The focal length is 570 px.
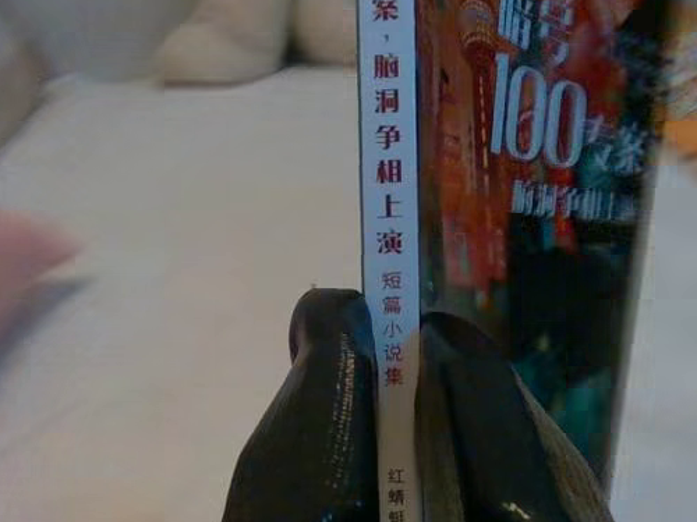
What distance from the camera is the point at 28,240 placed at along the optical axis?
40.0cm

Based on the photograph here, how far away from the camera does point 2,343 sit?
1.260 ft

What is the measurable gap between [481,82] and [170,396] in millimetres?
279

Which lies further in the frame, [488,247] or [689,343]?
[689,343]

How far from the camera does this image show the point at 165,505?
10.81 inches

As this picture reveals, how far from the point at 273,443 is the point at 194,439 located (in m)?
0.270

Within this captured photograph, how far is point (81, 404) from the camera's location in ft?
1.098

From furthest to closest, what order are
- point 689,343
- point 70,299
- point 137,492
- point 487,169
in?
point 70,299
point 689,343
point 137,492
point 487,169

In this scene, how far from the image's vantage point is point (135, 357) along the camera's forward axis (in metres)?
0.374

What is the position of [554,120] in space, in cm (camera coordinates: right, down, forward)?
(5.4, -3.7, 14.9)

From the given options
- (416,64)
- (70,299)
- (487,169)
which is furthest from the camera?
(70,299)

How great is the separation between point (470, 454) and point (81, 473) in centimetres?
28.8

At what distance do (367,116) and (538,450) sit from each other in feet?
0.176

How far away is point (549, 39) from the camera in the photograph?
14.3 centimetres

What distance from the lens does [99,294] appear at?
1.452 ft

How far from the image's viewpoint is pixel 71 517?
269mm

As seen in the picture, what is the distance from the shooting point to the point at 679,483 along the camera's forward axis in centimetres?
28.1

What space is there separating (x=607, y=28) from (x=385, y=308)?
11.1 centimetres

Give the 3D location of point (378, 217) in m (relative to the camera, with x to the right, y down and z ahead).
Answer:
(0.005, -0.007, 0.091)

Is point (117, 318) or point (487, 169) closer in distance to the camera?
point (487, 169)

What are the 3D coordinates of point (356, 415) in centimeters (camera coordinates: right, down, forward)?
(0.1, 1.8, 6.7)

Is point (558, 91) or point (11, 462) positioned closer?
point (558, 91)
